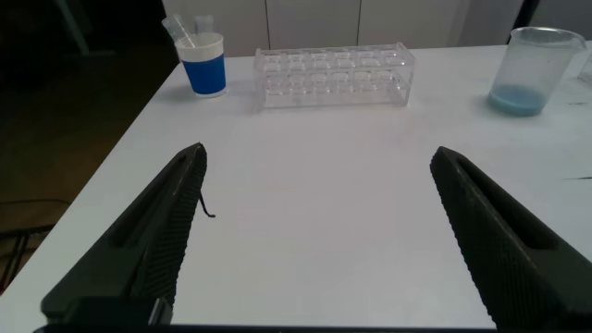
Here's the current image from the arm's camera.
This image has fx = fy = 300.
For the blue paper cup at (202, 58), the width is 6 centimeters.
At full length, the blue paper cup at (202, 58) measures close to 10 centimeters.
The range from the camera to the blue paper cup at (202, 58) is 47 centimeters.
